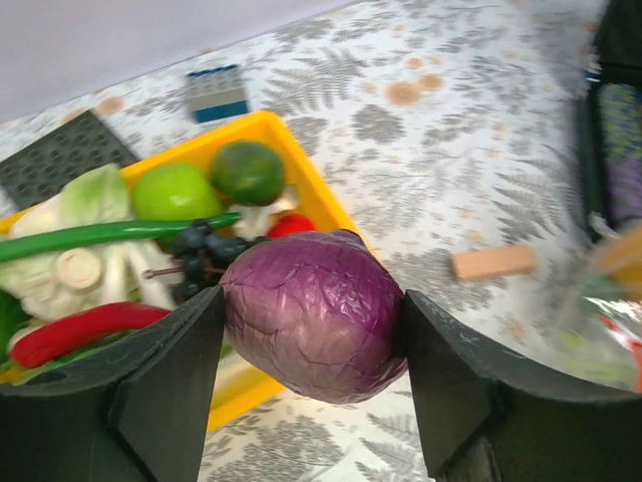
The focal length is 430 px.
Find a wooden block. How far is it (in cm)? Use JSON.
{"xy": [510, 260], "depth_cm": 40.0}
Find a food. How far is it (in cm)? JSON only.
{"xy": [312, 291], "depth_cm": 13.1}
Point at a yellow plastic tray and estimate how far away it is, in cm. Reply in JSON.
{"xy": [262, 128], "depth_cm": 42.2}
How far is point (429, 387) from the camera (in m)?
0.11
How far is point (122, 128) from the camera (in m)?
0.50
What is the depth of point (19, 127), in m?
0.51
